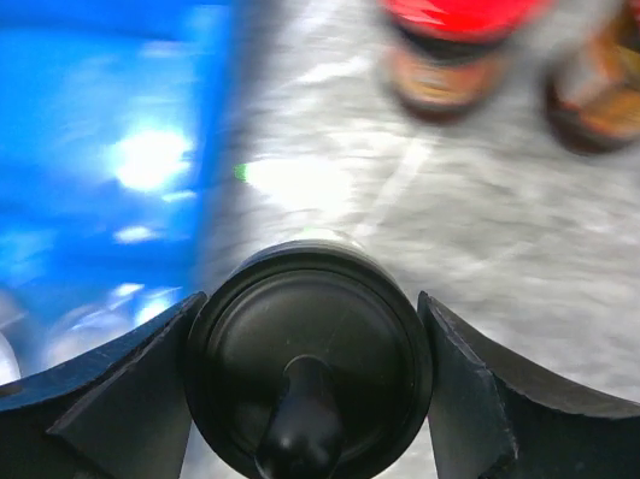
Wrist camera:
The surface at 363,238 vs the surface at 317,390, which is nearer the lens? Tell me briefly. the surface at 317,390
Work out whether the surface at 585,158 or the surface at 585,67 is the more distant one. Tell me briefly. That's the surface at 585,158.
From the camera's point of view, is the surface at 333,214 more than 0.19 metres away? Yes
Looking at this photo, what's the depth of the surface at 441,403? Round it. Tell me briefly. Somewhere near 0.11 metres.
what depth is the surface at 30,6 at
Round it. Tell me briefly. Approximately 0.30 metres.
